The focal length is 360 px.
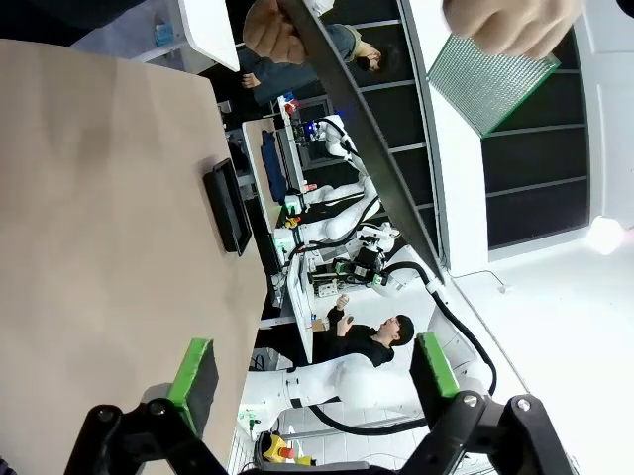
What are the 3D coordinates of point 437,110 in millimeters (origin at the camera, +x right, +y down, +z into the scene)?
(1507, -1657, 4110)

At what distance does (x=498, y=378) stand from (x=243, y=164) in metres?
2.962

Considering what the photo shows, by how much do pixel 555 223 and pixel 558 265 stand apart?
3.034ft

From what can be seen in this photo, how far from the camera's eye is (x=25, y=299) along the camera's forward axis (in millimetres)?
201

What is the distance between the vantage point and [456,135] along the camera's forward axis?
4.225m

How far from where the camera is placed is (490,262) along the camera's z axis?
4962mm

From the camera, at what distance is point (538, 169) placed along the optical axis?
4562 millimetres

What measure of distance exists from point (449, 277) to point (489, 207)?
1.198 m

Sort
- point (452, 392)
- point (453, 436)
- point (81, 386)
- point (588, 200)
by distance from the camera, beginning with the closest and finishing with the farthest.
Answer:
point (453, 436) → point (452, 392) → point (81, 386) → point (588, 200)

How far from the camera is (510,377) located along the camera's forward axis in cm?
295.4

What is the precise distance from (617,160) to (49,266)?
5.956 m

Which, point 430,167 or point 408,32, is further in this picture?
point 430,167

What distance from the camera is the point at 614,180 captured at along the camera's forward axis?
156.66 inches

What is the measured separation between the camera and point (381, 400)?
0.849 meters

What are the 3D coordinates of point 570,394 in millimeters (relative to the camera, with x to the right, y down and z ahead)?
(2302, 1378, 2473)

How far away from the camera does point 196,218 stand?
0.592 metres

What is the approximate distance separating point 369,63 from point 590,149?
15.318 feet

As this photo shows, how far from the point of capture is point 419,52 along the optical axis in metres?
3.898

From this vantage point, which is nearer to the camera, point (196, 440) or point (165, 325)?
point (196, 440)

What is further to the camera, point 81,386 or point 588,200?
point 588,200

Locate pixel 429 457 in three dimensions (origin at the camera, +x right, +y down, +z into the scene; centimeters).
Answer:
(2.8, 5.3, 7.5)

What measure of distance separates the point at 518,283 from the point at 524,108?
2454 mm

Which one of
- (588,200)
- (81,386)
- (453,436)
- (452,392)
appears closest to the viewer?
(453,436)
